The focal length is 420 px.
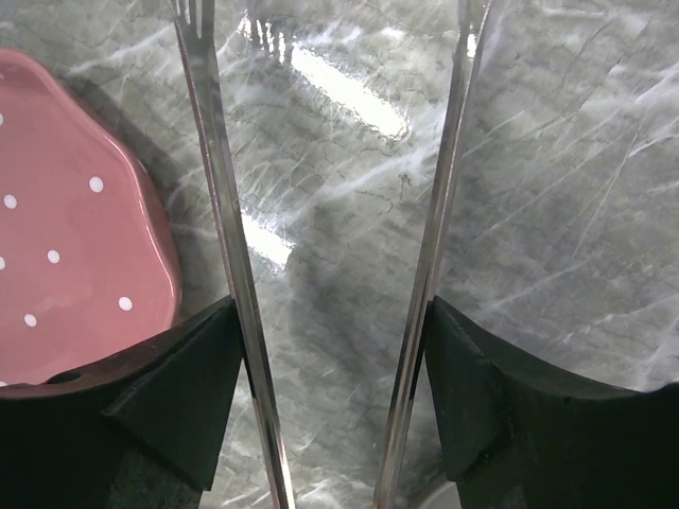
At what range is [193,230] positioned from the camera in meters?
0.18

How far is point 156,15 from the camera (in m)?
0.16

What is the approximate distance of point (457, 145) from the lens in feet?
0.51

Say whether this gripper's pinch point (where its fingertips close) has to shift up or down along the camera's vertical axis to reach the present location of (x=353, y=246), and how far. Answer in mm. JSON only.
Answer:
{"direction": "up", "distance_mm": 21}

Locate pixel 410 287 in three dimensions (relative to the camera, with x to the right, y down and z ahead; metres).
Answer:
(0.025, 0.014, 0.169)

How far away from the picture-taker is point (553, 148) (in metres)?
0.15

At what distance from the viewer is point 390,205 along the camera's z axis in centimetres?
16.3

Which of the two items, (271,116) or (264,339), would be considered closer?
(271,116)

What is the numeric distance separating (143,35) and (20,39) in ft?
0.19

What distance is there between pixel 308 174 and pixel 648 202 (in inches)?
4.94

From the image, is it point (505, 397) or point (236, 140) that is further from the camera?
point (236, 140)

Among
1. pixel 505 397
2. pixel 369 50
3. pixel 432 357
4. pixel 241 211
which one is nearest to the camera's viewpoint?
pixel 505 397

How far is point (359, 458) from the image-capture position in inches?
7.49

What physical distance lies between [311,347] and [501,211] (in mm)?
96

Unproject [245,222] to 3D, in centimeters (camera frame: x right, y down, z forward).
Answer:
(-4.3, -1.3, 17.4)

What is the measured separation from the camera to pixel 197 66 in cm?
16.4

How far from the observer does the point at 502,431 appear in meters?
0.07

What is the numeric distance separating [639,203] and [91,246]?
21.7cm

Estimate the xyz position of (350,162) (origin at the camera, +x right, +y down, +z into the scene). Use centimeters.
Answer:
(0.1, -3.5, 16.2)

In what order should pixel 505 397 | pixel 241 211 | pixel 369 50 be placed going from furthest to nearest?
pixel 241 211 → pixel 369 50 → pixel 505 397

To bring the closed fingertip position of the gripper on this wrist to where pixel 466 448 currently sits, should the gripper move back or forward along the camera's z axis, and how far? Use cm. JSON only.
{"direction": "back", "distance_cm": 5.6}

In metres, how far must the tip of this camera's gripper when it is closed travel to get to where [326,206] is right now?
0.04

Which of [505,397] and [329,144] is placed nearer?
[505,397]

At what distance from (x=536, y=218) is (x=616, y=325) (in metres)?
0.05

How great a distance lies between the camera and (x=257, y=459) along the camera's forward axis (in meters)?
0.20

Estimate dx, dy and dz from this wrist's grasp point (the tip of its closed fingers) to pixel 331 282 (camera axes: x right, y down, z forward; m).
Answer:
(-0.001, -0.006, 0.025)

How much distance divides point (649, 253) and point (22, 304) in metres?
0.27
